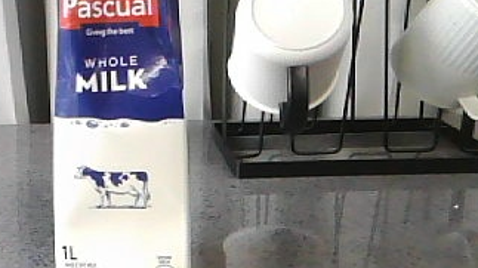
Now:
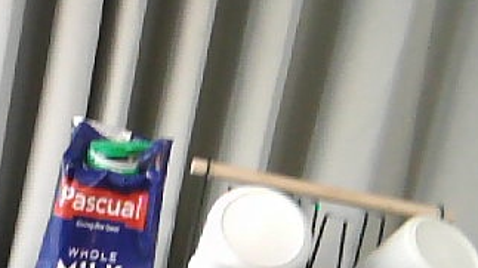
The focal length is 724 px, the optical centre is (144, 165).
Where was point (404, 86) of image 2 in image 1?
out of view
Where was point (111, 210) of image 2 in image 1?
[121, 12]
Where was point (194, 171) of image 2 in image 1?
out of view
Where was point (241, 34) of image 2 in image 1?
out of view
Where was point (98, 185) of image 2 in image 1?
out of view
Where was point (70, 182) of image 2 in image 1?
out of view
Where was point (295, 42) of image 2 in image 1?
out of view
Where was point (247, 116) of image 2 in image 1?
out of view
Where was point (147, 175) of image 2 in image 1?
out of view
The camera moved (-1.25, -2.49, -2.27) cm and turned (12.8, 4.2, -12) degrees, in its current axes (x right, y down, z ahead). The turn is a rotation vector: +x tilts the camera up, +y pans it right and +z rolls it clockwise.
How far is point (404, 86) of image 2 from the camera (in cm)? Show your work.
Same point in image 1: out of view, so can't triangulate
Estimated depth ≈ 80.1 cm
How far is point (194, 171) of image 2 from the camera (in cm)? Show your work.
Same point in image 1: out of view, so can't triangulate
Estimated depth ≈ 66.3 cm
